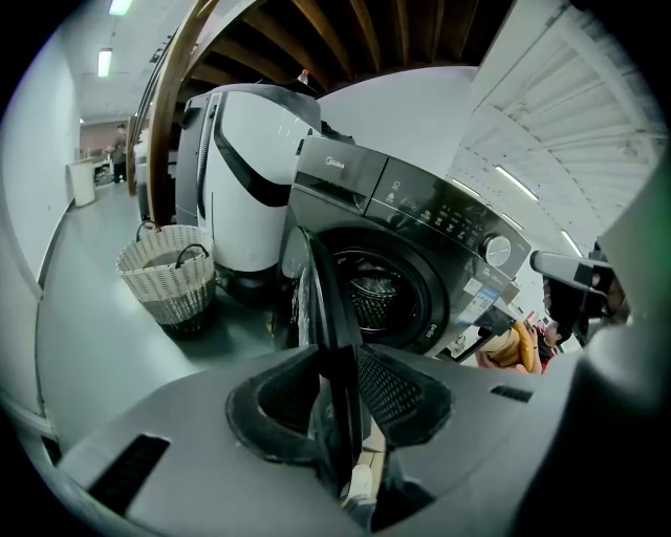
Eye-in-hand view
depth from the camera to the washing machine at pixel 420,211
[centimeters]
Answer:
27.9 cm from the camera.
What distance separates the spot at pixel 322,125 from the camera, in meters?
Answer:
About 0.926 m from the camera.
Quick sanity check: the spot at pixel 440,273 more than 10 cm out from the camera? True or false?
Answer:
True.
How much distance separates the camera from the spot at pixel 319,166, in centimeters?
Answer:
31.8 cm or so.
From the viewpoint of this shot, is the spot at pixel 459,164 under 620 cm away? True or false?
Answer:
True.
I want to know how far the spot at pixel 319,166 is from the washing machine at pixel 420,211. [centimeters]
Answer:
Close to 23.8 cm.
